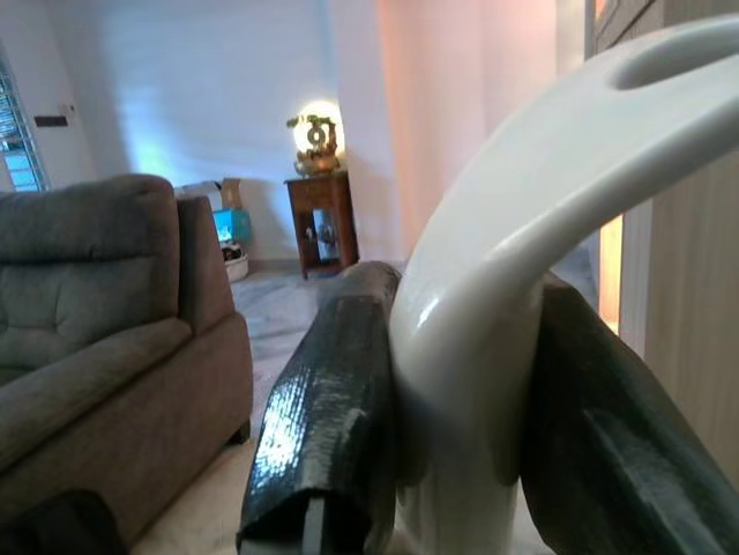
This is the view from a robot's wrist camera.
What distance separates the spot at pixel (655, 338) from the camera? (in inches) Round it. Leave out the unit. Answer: 40
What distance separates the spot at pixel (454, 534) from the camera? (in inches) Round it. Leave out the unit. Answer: 3
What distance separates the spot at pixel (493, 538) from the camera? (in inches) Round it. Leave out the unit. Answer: 3
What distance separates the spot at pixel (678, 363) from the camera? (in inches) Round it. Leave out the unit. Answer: 40
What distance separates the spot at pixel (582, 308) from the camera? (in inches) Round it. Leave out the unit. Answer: 3
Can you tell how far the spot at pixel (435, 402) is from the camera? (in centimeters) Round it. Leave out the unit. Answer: 6
